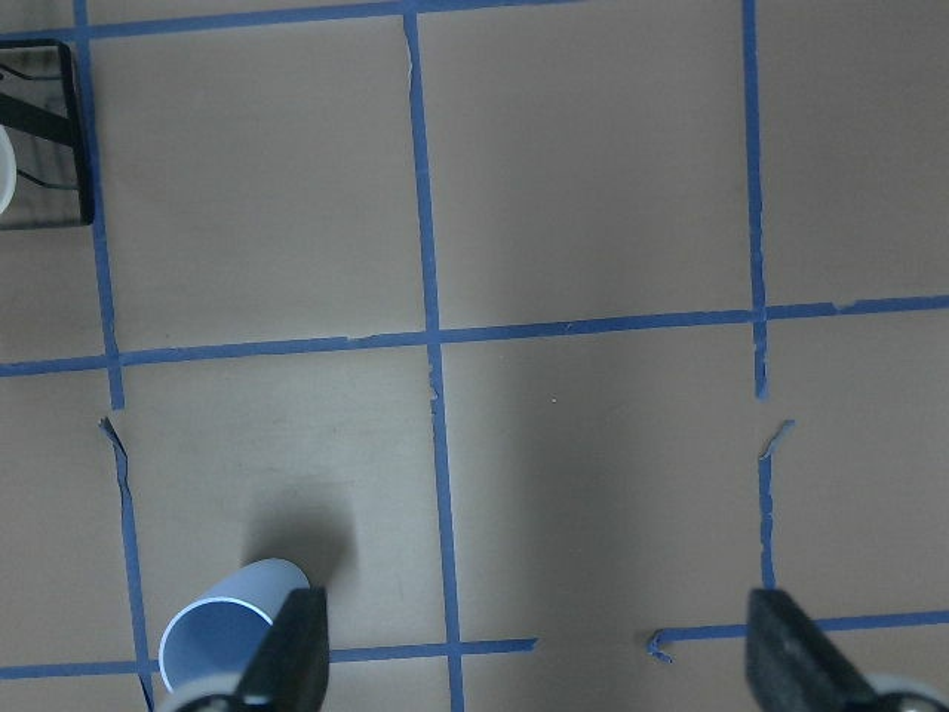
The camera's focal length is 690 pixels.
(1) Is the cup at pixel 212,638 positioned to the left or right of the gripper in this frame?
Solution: left
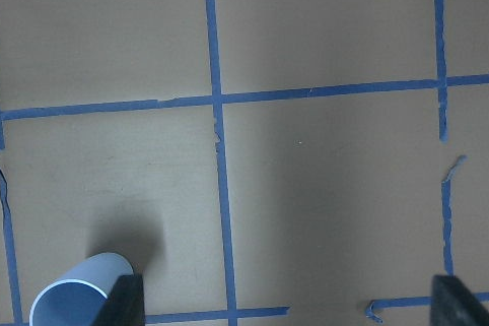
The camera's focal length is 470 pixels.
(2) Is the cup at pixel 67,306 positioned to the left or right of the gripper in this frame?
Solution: left
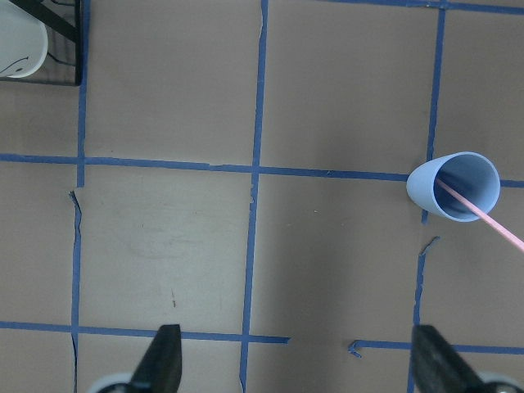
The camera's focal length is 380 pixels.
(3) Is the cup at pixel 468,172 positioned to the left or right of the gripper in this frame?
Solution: right
